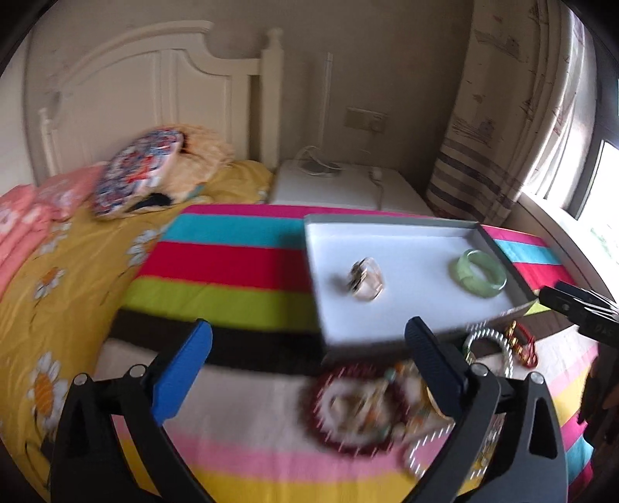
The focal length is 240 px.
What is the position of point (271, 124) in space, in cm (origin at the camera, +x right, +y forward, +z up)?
(-14.5, 81.3, 49.6)

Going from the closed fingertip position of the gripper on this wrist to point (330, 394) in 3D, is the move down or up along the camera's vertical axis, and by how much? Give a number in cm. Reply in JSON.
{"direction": "down", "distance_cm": 7.3}

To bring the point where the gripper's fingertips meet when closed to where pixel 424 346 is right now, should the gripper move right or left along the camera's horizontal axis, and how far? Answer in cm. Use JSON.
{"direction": "right", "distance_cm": 5.0}

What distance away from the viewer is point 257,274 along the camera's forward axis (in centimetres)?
25.1

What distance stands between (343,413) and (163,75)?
115.0 cm

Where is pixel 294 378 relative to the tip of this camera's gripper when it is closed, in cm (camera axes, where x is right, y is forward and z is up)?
(-1.1, 3.9, -6.3)

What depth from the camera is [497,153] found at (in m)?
0.548

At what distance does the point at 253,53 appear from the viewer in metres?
0.651

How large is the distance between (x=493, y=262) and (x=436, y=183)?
57.3 cm

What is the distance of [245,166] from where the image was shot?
82.5 centimetres

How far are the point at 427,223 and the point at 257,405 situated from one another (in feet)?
1.016

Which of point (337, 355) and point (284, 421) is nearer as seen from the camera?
point (284, 421)

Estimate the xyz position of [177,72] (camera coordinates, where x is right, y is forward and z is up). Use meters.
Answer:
(-0.521, 0.632, 0.722)

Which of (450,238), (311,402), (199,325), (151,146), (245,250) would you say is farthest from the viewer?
(151,146)

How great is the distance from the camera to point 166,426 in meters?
0.121

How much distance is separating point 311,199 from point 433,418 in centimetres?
62.6

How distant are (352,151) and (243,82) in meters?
0.532

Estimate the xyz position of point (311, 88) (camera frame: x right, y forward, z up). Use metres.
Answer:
(0.010, 0.764, 0.644)

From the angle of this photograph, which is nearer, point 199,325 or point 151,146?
point 199,325

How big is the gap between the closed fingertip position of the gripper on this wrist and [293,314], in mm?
90

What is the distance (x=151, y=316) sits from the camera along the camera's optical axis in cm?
19.5

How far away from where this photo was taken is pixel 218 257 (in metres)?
0.266

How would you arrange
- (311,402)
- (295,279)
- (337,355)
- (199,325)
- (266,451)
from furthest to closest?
(295,279) → (337,355) → (311,402) → (266,451) → (199,325)

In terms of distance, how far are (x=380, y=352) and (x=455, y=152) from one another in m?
0.763

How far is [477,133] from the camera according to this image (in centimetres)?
56.1

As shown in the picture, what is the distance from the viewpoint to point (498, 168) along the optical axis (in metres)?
0.557

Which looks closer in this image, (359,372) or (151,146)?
(359,372)
